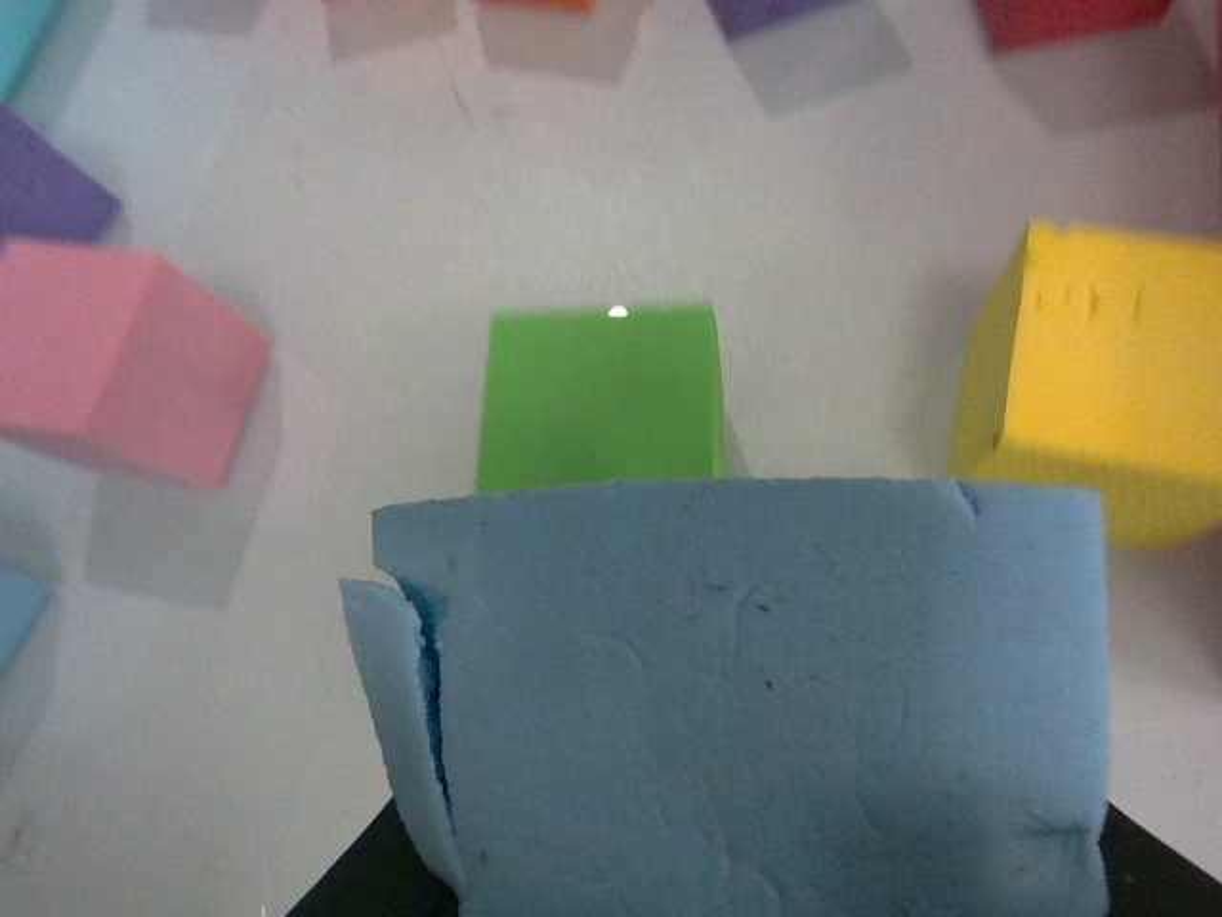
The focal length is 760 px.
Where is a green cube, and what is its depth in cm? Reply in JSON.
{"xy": [602, 402], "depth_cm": 19.7}
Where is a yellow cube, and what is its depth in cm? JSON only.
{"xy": [1098, 381], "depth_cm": 17.7}
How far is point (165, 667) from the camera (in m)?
0.262
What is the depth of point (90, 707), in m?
0.262
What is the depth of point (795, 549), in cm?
6.1
